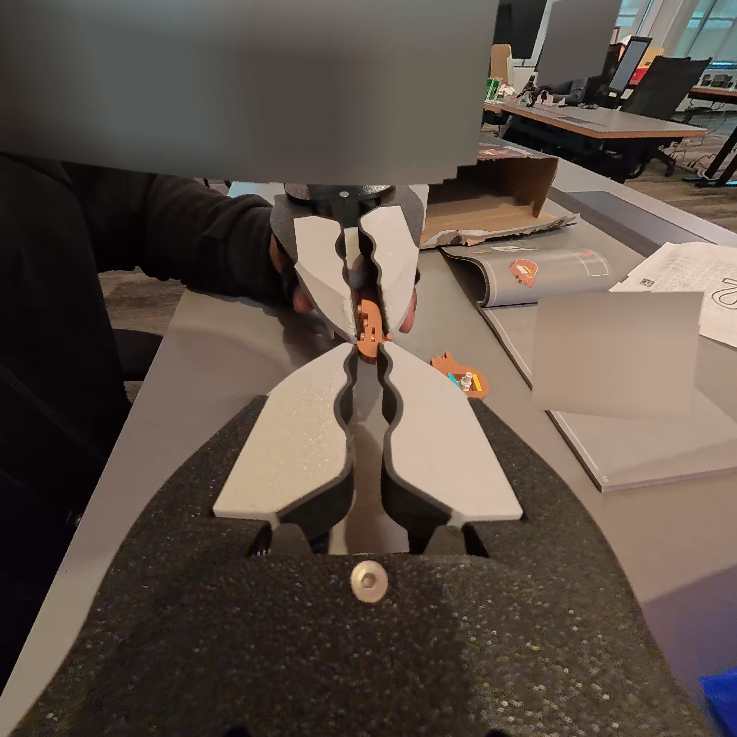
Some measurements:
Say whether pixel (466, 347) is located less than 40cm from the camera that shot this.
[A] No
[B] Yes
B
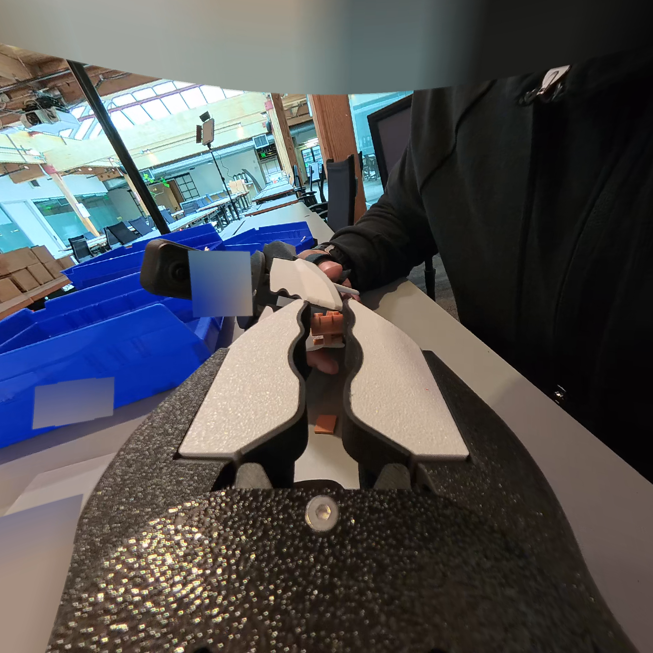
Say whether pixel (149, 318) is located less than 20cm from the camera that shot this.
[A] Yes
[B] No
B
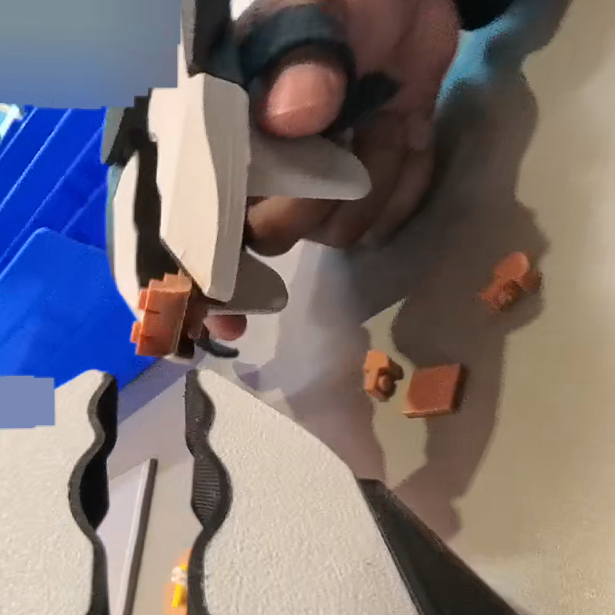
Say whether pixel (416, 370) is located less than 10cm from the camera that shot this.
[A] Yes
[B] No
B
